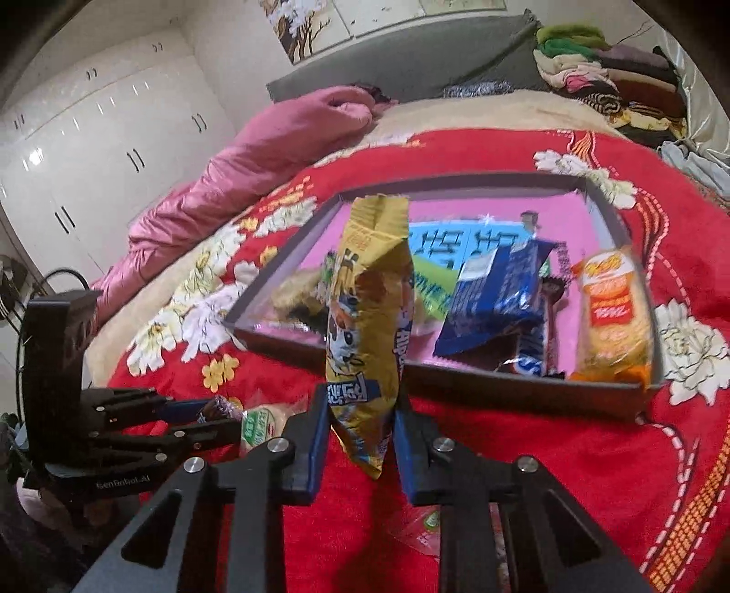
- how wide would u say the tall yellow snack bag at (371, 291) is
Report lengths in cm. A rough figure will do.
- 3 cm.
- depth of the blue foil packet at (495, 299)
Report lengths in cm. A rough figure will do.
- 12 cm.
